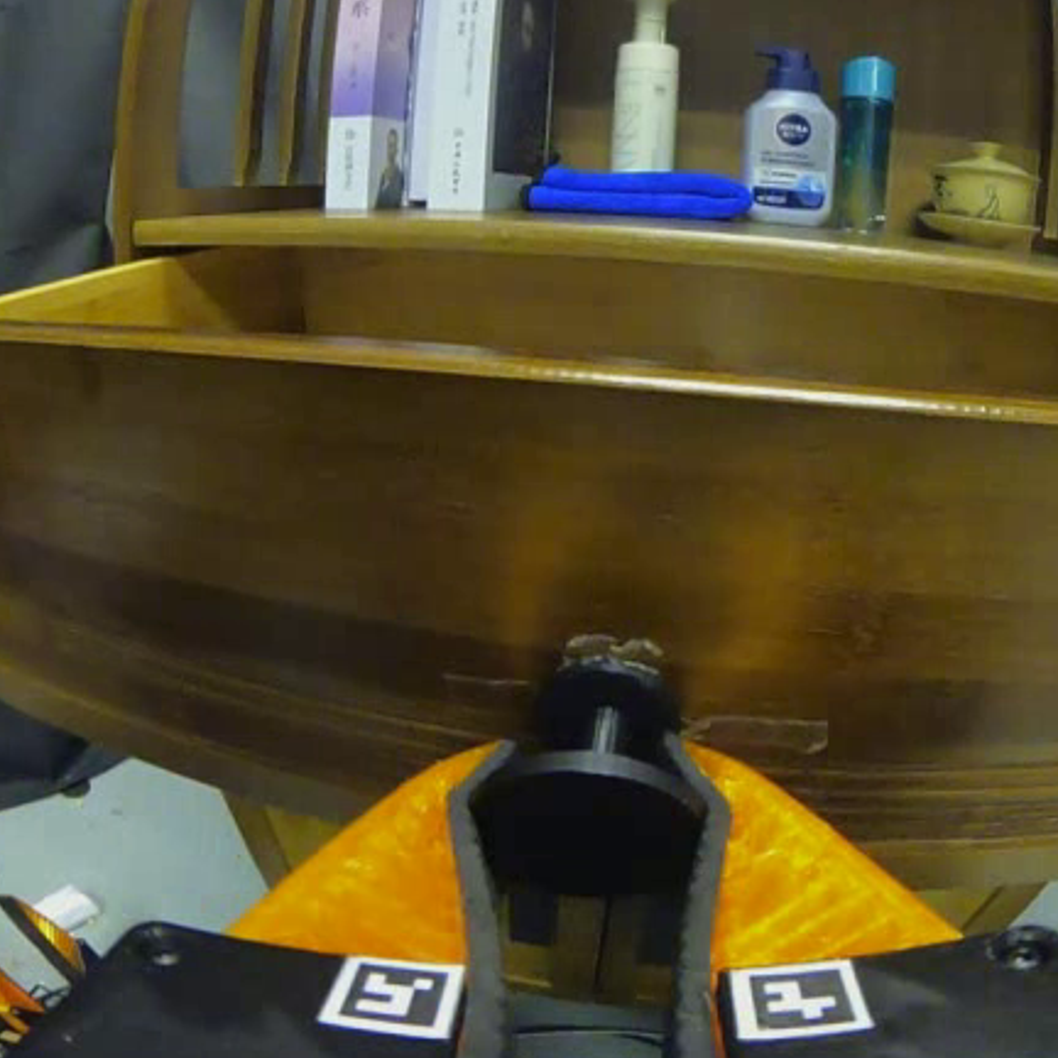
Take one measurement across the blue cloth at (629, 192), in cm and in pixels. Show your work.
Physical size ≈ 13.0 cm
Endpoints: (532, 188), (750, 198)
Size in pixels = √((750 − 532)² + (198 − 188)²) = 218 px
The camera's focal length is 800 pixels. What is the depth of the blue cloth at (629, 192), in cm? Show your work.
Distance = focal length × physical size / size in pixels = 800 × 13.0 / 218 = 47.7 cm
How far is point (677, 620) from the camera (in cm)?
14.8
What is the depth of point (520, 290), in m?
0.39
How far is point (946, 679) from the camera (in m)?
0.15
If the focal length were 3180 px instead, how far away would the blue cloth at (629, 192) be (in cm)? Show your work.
Distance = focal length × physical size / size in pixels = 3180 × 13.0 / 218 = 189.6 cm
